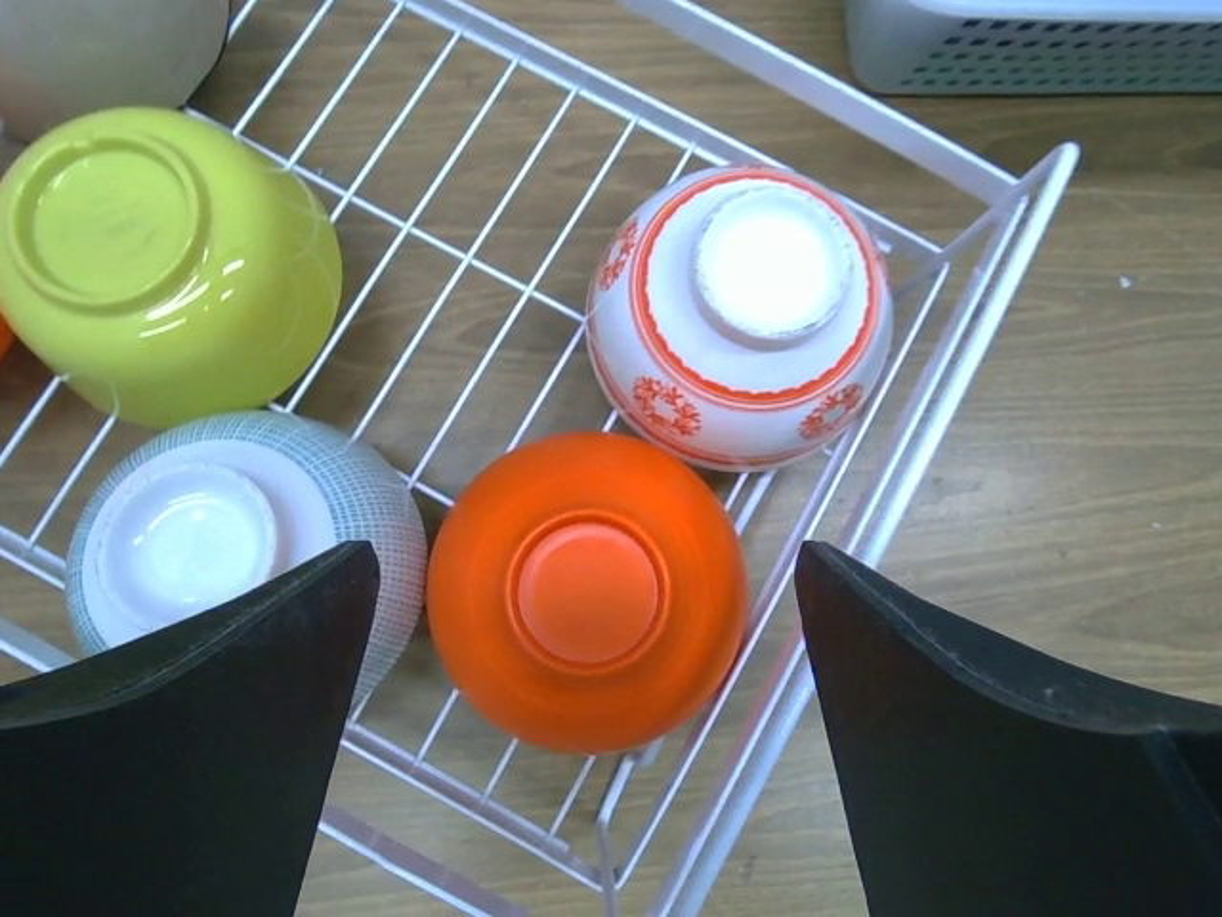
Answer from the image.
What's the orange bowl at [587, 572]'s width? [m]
It measures about 0.101 m.
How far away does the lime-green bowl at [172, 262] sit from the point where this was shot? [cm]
23.1 cm.
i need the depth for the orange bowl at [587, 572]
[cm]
21.4 cm.
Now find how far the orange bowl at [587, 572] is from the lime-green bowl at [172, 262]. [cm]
~16.2 cm
